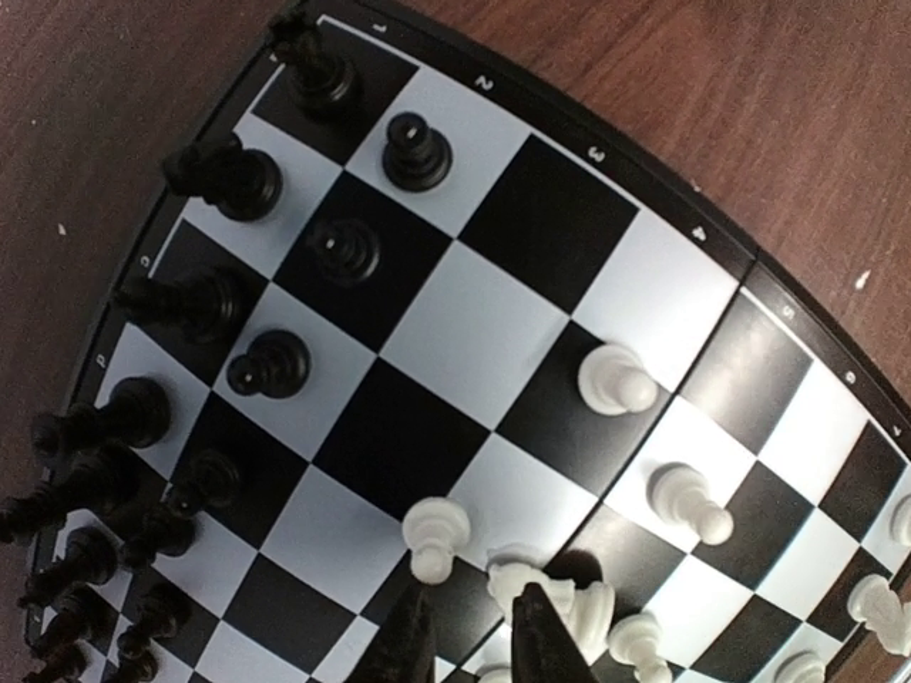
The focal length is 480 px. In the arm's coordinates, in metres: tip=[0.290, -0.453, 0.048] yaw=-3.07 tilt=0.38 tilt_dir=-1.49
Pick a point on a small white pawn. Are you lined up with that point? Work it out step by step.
Small white pawn: at (434, 527)
Where the gripper would land: (474, 563)
Offset right in the picture ≈ -0.009 m
Offset up in the picture ≈ 0.013 m
Picture right, in the arm's axes = (cos(yaw), sin(yaw)) = (cos(-3.07), sin(-3.07)) = (-0.997, -0.072)
Picture up, in the arm's axes = (-sin(yaw), cos(yaw)) = (0.072, -0.997)
Move = offset right · picture right + offset up · picture up = -0.009 · (-0.997, -0.072) + 0.013 · (0.072, -0.997) = (0.010, -0.012) m
New position = tip + move = (0.290, -0.453) + (0.010, -0.012) = (0.300, -0.465) m
Length of the move = √(0.010² + (-0.012)²) = 0.016 m
Lined up (within 0.02 m)? 0.016 < 0.02, so yes
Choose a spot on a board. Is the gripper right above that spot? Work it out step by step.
Board: at (558, 245)
Where the gripper would land: (474, 563)
Offset right in the picture ≈ 0.019 m
Offset up in the picture ≈ 0.077 m
Picture right, in the arm's axes = (cos(yaw), sin(yaw)) = (cos(-3.07), sin(-3.07)) = (-0.997, -0.072)
Picture up, in the arm's axes = (-sin(yaw), cos(yaw)) = (0.072, -0.997)
Move = offset right · picture right + offset up · picture up = 0.019 · (-0.997, -0.072) + 0.077 · (0.072, -0.997) = (-0.013, -0.078) m
New position = tip + move = (0.290, -0.453) + (-0.013, -0.078) = (0.277, -0.531) m
Length of the move = √((-0.013)² + (-0.078)²) = 0.079 m
Lined up (within 0.02 m)? 0.079 ≥ 0.02, so no
